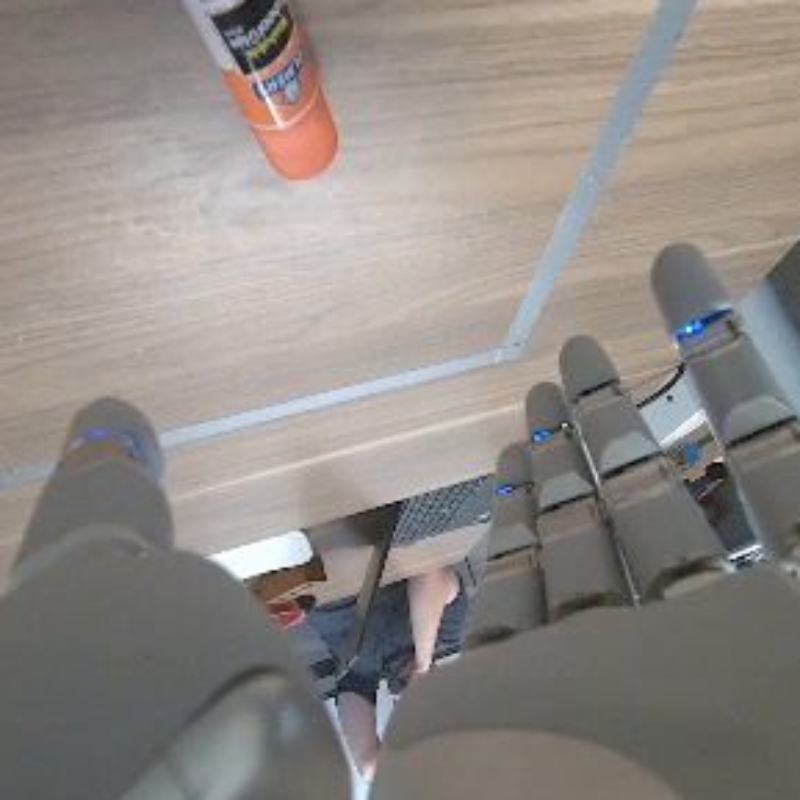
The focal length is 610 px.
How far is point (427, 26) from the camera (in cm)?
21.5
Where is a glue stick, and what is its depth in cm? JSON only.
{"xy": [283, 67], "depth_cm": 18.3}
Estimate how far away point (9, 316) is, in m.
0.27
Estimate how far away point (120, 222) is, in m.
0.24
